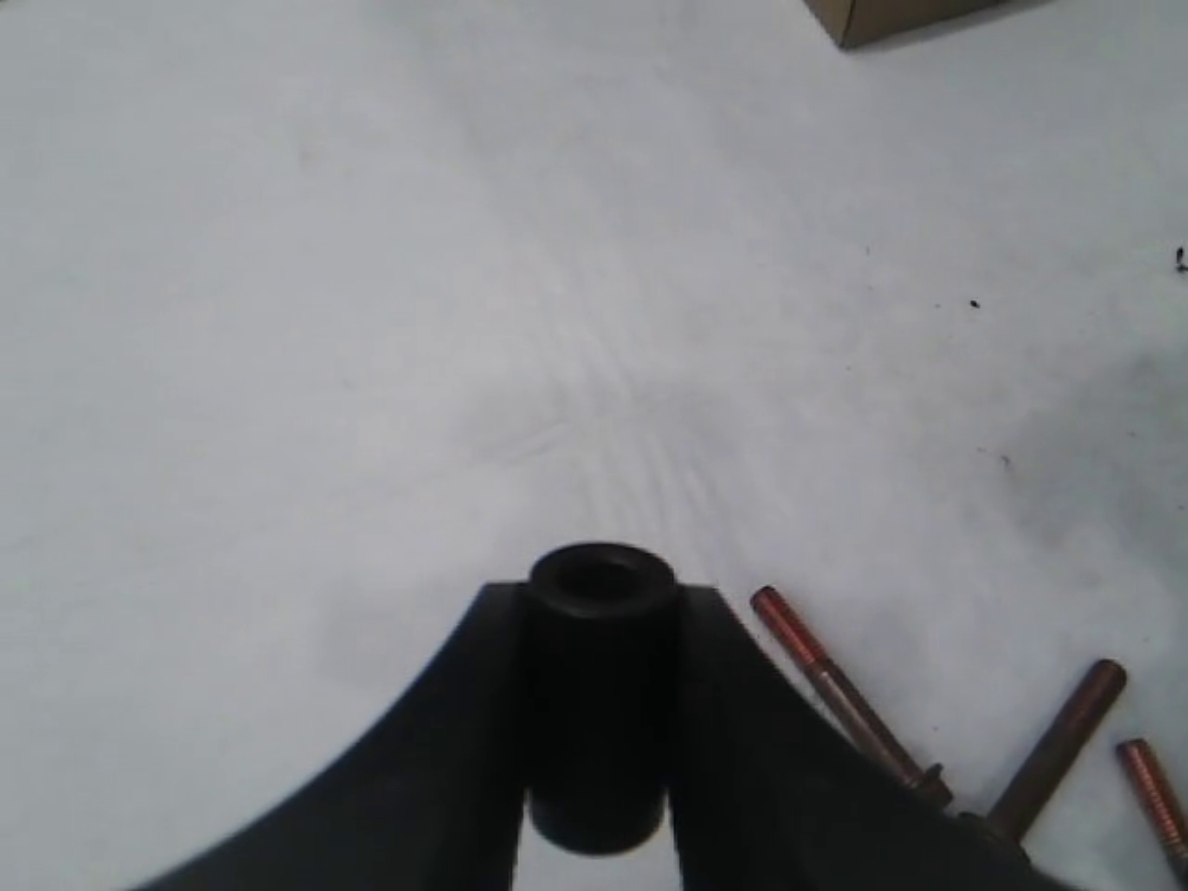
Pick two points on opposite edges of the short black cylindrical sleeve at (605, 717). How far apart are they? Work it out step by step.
Physical span ≈ 3.8 cm
Edges: (605, 542), (605, 854)
Span in pixels = 854 - 542 = 312 px
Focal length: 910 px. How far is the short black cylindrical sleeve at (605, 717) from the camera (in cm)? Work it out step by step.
Distance = focal length * physical span / span in pixels = 910 * 3.8 / 312 = 11.1 cm
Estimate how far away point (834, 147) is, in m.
0.369
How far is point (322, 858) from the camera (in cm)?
6.2
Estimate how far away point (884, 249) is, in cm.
34.5
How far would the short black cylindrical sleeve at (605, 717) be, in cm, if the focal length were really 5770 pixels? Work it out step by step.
Distance = focal length * physical span / span in pixels = 5770 * 3.8 / 312 = 70.3 cm
